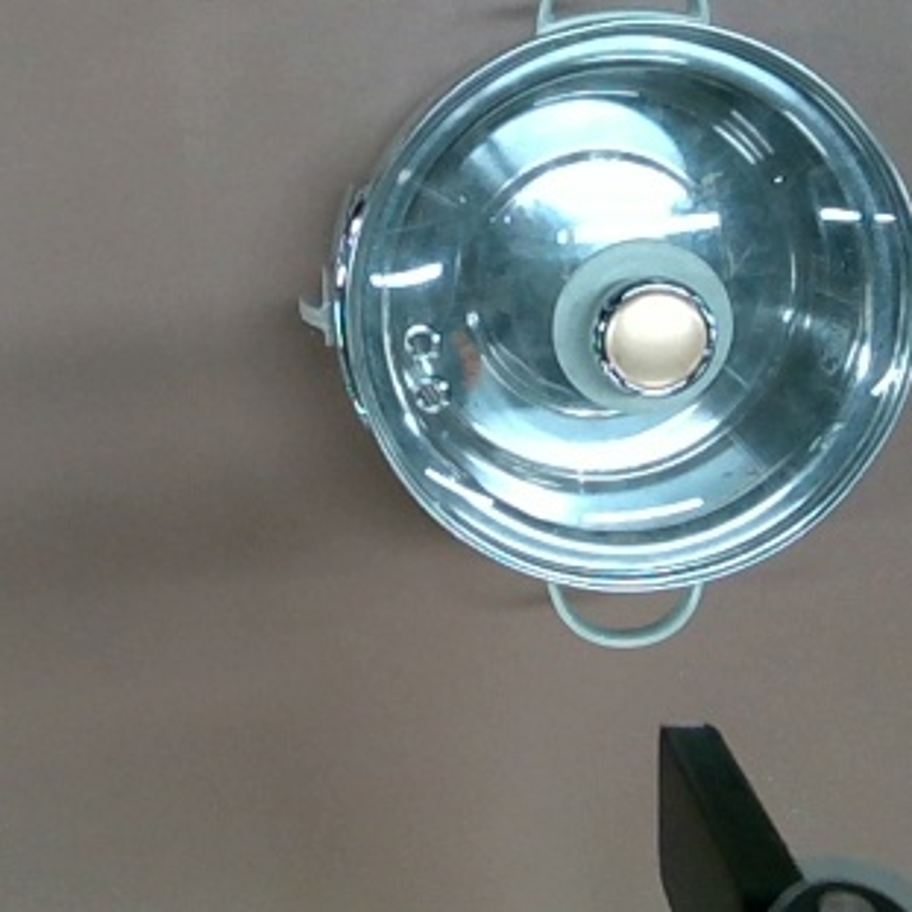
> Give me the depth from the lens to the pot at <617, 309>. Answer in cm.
~42.6cm
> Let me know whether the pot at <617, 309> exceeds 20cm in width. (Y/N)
Y
